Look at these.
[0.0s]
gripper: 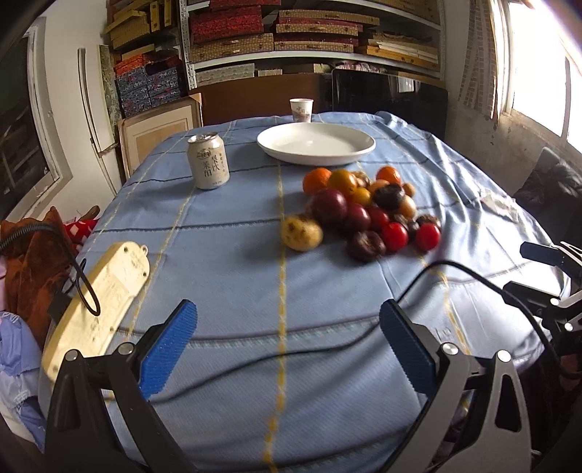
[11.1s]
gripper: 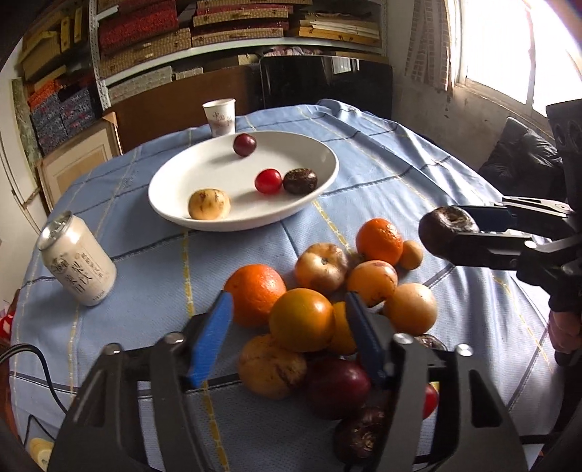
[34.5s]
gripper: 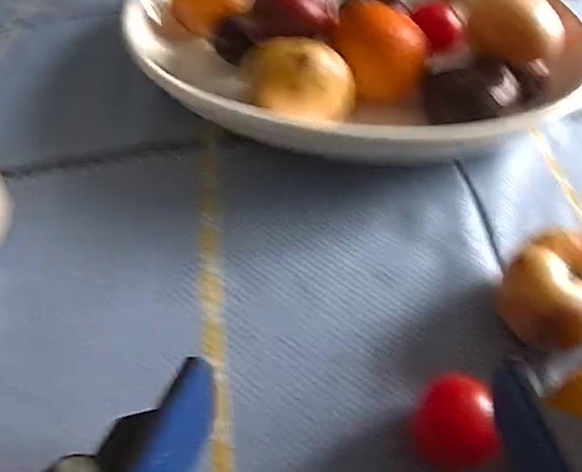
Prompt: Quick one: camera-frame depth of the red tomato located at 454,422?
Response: About 127mm.

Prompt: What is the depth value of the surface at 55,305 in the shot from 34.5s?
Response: The depth is 178mm.

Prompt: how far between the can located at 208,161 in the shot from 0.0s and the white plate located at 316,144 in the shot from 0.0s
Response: It's about 270mm.

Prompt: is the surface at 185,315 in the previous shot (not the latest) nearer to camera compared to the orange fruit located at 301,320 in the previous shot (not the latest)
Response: Nope

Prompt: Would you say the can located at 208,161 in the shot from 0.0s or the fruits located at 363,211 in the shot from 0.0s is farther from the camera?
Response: The can, by depth.

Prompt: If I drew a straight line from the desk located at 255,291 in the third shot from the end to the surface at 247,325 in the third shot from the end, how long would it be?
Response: They're about 38mm apart.

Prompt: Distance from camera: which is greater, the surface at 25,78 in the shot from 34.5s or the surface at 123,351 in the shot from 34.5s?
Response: the surface at 25,78 in the shot from 34.5s

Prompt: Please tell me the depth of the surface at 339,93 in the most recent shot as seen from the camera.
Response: About 196mm.

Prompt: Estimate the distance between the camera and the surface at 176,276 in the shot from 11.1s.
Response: Close to 198mm.

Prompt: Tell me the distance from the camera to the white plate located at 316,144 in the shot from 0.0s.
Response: Around 487mm.

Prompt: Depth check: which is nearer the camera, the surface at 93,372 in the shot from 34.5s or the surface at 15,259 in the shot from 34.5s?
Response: The surface at 93,372 in the shot from 34.5s.

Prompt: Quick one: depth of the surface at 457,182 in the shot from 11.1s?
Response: 300mm or so.

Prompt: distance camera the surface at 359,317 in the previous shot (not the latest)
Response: It's about 92mm away.

